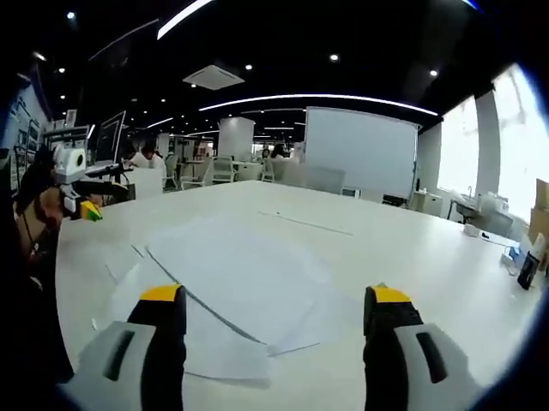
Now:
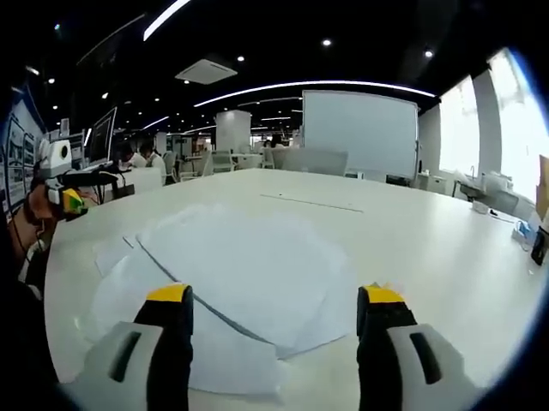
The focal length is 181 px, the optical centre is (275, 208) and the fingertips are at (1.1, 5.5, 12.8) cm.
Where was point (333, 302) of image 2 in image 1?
[318, 312]
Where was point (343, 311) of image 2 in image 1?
[323, 322]
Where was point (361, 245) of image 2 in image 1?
[347, 267]
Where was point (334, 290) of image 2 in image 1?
[318, 304]
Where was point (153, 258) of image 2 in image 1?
[164, 268]
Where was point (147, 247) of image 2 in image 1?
[156, 258]
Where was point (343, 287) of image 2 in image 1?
[326, 302]
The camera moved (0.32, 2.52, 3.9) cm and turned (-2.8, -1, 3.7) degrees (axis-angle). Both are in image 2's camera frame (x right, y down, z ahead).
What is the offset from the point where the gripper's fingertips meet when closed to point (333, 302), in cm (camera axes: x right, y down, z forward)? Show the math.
Match in image 1: (318, 312)
Lens distortion: too large to triangulate
Estimated depth: about 14.8 cm
Right of the camera: about 5.5 cm
Down from the camera: about 9.0 cm
From the fingertips = (right, down, depth) - fingertips = (5.5, 9.0, 14.8) - (1.1, 5.5, 12.8) = (4.4, 3.5, 2.0) cm
Is that point where the fingertips would close? no
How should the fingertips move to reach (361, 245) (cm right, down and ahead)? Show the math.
Match in image 1: (347, 267)
Lens distortion: small
Corrected for the turn = (347, 267) rotated by (2.8, 1, -3.7) degrees = (353, 253)
Disparity in x = 353 - 361 = -8 px, too small to triangulate
Estimated depth: about 25.2 cm
Right of the camera: about 13.3 cm
Down from the camera: about 5.8 cm
From the fingertips = (right, down, depth) - fingertips = (13.3, 5.8, 25.2) - (1.1, 5.5, 12.8) = (12.2, 0.3, 12.4) cm
Is that point where the fingertips would close? no
